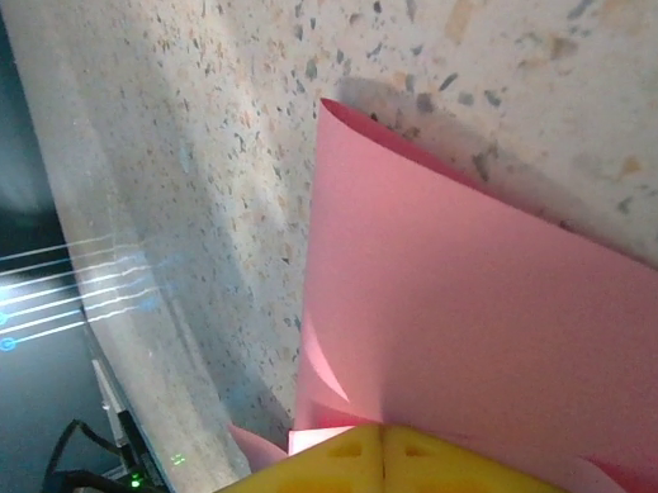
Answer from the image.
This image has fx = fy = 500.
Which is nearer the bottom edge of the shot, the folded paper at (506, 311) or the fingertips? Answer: the fingertips
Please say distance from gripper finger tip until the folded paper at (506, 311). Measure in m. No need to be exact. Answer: 0.05
